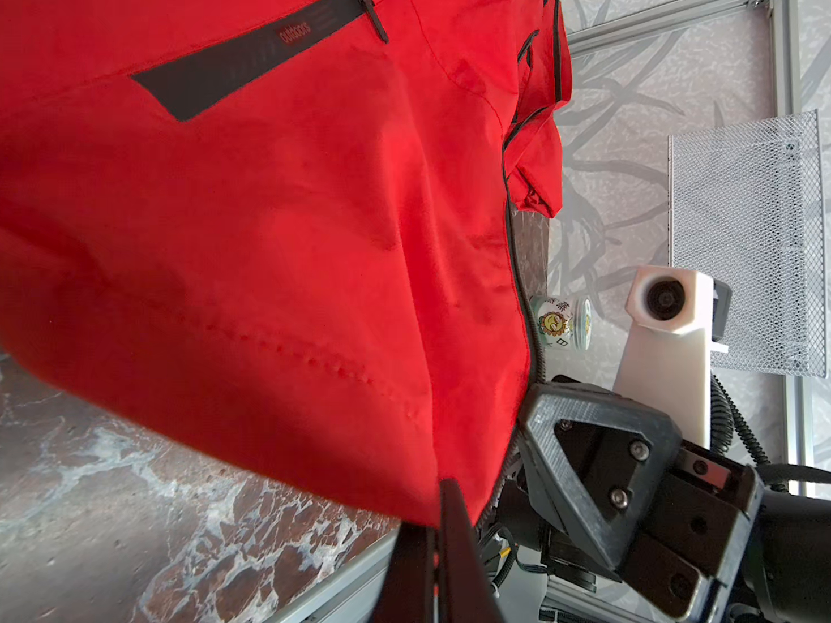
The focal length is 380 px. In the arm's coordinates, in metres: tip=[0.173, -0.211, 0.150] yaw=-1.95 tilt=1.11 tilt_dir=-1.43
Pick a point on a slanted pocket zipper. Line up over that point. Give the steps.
Slanted pocket zipper: at (206, 74)
Going straight down, the gripper lands at: (143, 407)
Gap right in the image ≈ 0.009 m
Gap up in the image ≈ 0.131 m
Image right, in the arm's axes = (cos(yaw), sin(yaw)) = (cos(-1.95), sin(-1.95)) = (-0.370, -0.929)
Image up, in the arm's axes = (-sin(yaw), cos(yaw)) = (0.929, -0.370)
Move = gap right · image right + gap up · image up = 0.009 · (-0.370, -0.929) + 0.131 · (0.929, -0.370) = (0.118, -0.057) m
Goal = tip + move = (0.173, -0.211) + (0.118, -0.057) = (0.291, -0.268) m
Length of the move = √(0.118² + (-0.057)²) = 0.131 m
Lined up before the move (within 0.02 m)? 0.131 ≥ 0.02, so no
